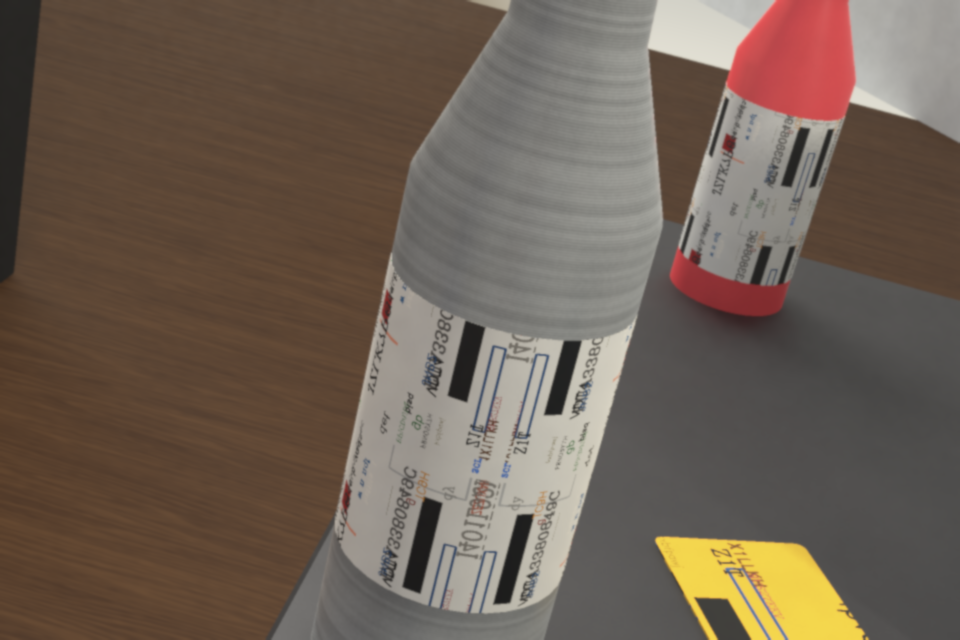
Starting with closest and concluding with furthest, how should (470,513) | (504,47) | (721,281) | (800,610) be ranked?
1. (504,47)
2. (470,513)
3. (800,610)
4. (721,281)

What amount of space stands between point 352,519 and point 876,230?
3553 millimetres

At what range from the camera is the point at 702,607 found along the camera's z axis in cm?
47.5

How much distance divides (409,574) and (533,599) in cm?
3.3

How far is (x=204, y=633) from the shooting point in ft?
6.18

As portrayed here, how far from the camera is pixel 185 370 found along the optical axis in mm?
2446

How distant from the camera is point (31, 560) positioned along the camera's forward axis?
6.356 feet

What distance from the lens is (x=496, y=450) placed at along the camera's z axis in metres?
0.36

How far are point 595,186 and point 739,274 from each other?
0.35 m

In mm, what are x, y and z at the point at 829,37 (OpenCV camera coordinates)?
(143, -116, 646)

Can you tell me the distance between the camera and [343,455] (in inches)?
91.35

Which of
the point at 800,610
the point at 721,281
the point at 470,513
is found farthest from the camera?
the point at 721,281

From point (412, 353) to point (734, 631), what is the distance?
0.540 feet

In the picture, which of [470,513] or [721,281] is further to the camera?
[721,281]

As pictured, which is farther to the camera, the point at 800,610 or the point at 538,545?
the point at 800,610

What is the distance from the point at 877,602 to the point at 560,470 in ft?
0.58

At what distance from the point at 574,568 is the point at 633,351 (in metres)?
0.17

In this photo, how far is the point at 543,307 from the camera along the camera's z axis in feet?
1.13

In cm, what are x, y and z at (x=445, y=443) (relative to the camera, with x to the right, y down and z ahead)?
(-0.8, 2.8, 36.1)

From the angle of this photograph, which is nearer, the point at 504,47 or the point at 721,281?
the point at 504,47

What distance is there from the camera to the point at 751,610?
18.89 inches

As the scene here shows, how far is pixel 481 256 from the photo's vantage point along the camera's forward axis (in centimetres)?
34.2

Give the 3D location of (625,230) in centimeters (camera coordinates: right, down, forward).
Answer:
(3.2, -2.0, 34.6)
